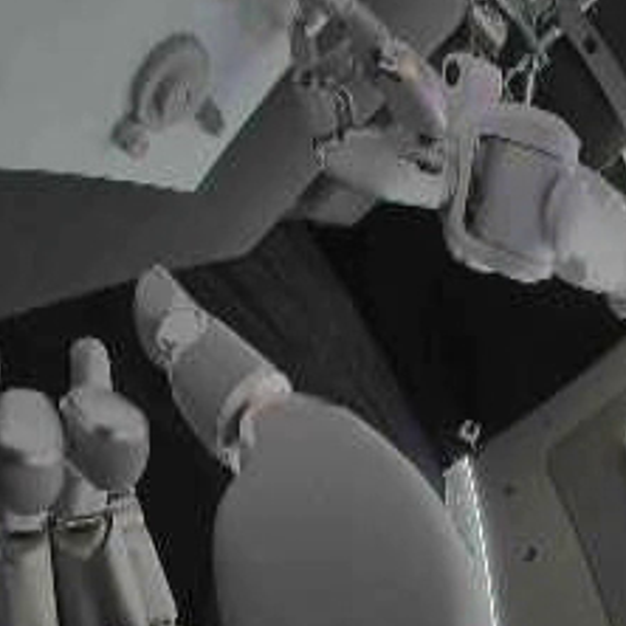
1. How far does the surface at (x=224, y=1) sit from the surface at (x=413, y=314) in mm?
about 3515 millimetres
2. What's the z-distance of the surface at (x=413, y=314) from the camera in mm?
about 3602 millimetres
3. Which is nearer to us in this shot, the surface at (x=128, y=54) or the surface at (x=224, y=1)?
the surface at (x=128, y=54)
